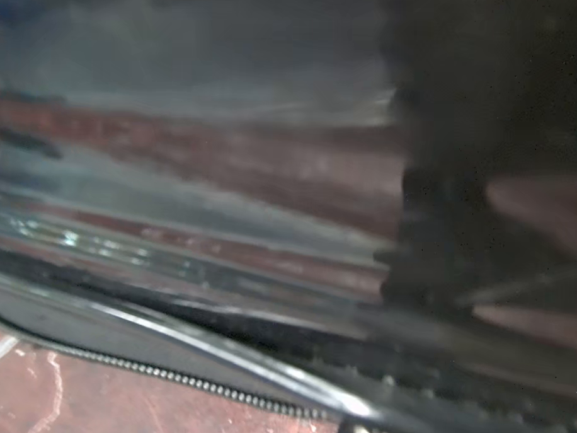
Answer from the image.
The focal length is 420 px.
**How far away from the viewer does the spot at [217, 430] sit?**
around 22.2 centimeters

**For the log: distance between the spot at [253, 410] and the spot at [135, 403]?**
around 6.7 centimeters

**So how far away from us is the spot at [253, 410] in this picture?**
around 22.1 centimeters

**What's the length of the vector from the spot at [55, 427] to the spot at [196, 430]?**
around 8.1 centimeters

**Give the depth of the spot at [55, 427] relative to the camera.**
around 25.5 centimeters

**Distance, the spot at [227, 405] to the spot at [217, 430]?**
around 1.1 centimeters

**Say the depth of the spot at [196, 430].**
around 22.6 centimeters

